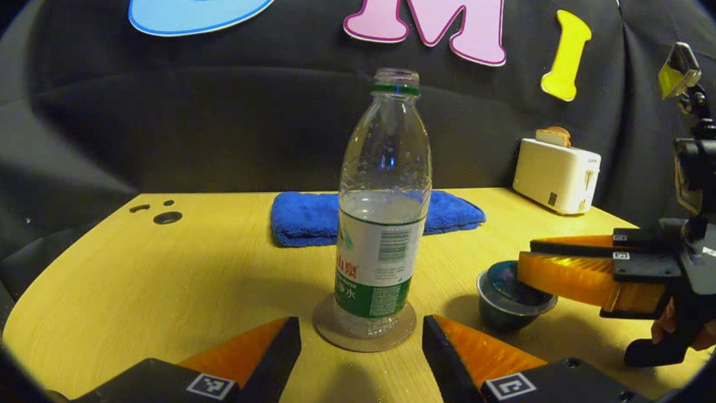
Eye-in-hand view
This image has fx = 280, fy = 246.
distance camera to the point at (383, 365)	18 cm
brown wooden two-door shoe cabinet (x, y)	Brown wooden two-door shoe cabinet not visible
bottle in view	Y
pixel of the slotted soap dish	No slotted soap dish visible
